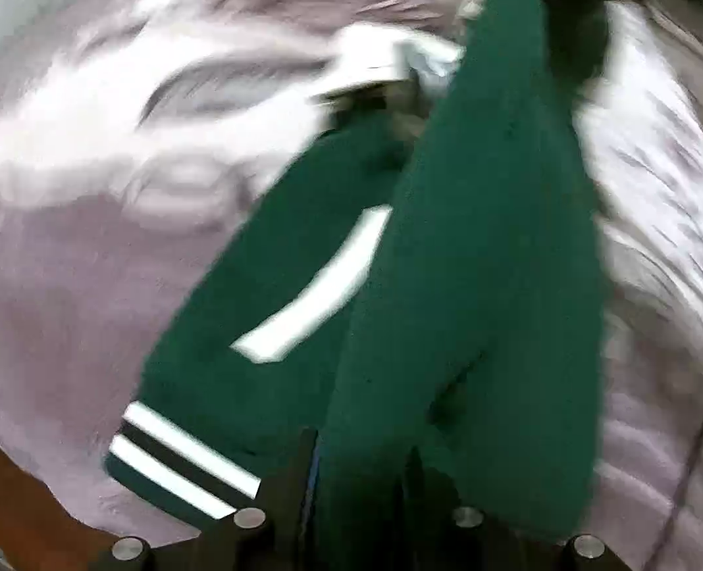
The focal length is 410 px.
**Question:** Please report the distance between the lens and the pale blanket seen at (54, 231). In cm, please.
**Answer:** ~31.6 centimeters

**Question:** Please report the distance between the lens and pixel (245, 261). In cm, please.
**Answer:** ~25.9 centimeters

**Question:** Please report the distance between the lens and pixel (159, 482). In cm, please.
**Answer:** ~19.9 centimeters

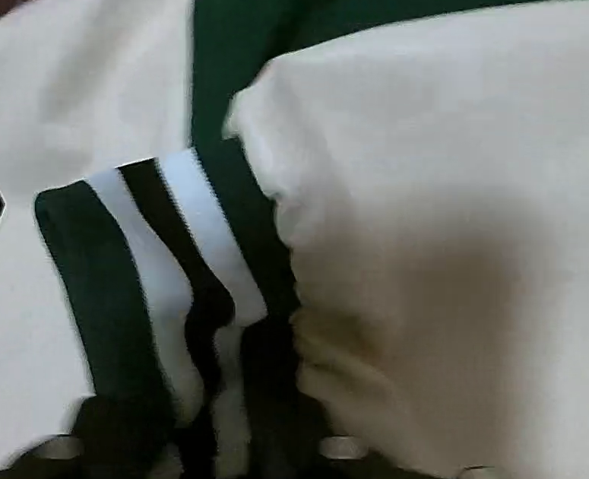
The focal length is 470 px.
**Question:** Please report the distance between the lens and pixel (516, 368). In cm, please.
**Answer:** ~11.4 centimeters

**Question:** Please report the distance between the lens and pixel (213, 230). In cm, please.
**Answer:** ~11.8 centimeters

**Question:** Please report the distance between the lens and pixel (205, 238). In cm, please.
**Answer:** ~11.9 centimeters

